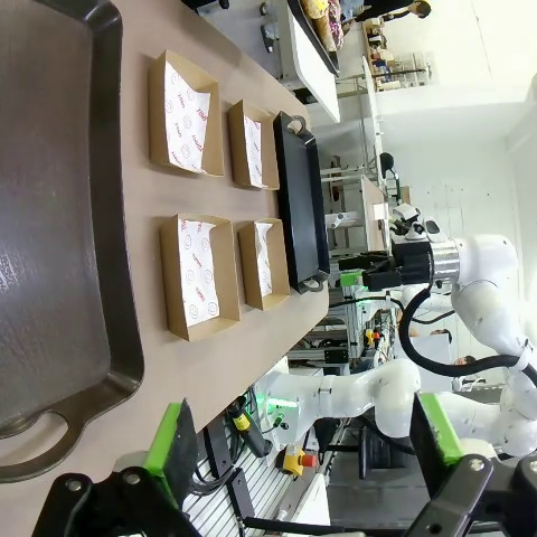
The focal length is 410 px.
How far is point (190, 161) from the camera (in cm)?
49.9
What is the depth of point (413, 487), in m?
3.806
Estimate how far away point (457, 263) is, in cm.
70.3
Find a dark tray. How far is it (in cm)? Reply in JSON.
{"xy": [300, 196], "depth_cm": 94.0}
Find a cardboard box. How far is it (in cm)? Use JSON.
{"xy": [220, 234], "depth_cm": 54.5}
